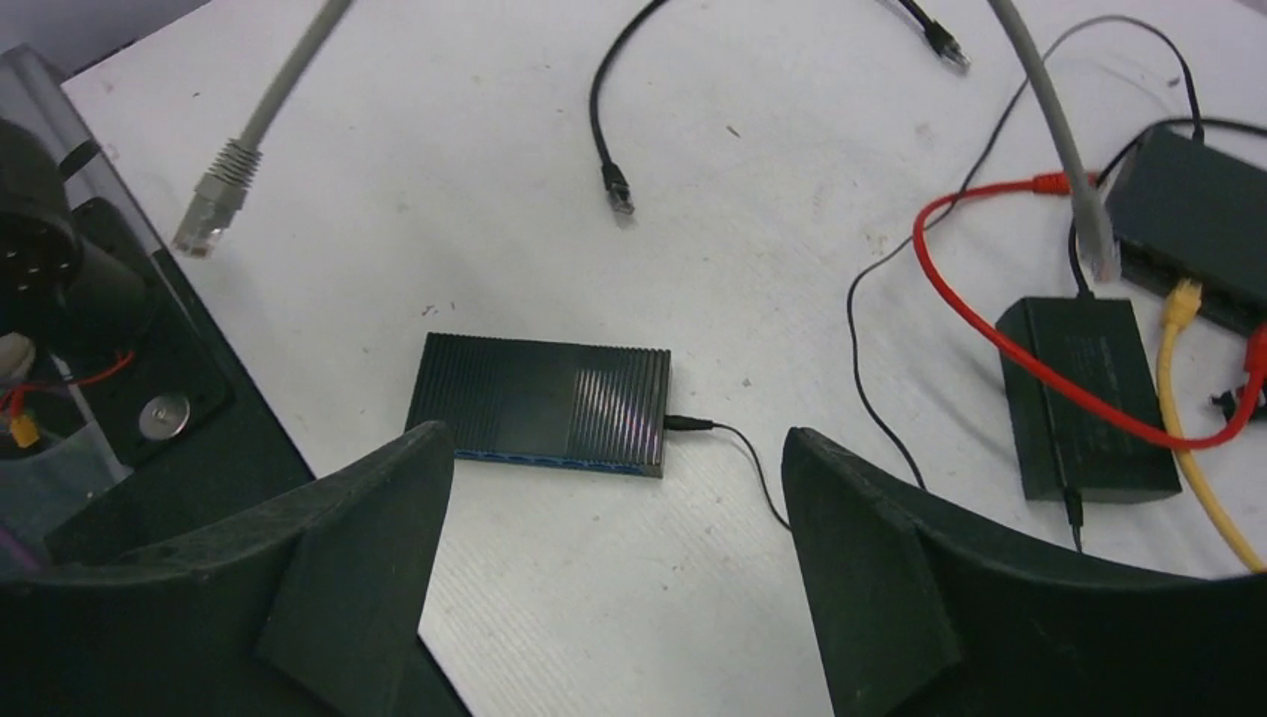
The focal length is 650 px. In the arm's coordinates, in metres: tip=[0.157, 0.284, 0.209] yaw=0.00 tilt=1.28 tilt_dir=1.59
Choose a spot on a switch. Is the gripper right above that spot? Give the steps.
Switch: pixel (543, 405)
Where the gripper would land: (647, 548)
Error right in the image ~ -0.054 m
Error up in the image ~ 0.071 m
Image right, in the arm's axes = (cos(yaw), sin(yaw)) = (cos(0.00), sin(0.00)) = (1.000, 0.000)
Image up, in the arm's axes = (-sin(yaw), cos(yaw)) = (0.000, 1.000)
Move = error right * image right + error up * image up = -0.054 * (1.000, 0.000) + 0.071 * (0.000, 1.000) = (-0.054, 0.071) m
New position = tip + move = (0.157, 0.284) + (-0.054, 0.071) = (0.103, 0.355) m
Distance to move = sqrt((-0.054)**2 + 0.071**2) = 0.089 m
Lined up (within 0.02 m)? 0.089 >= 0.02, so no
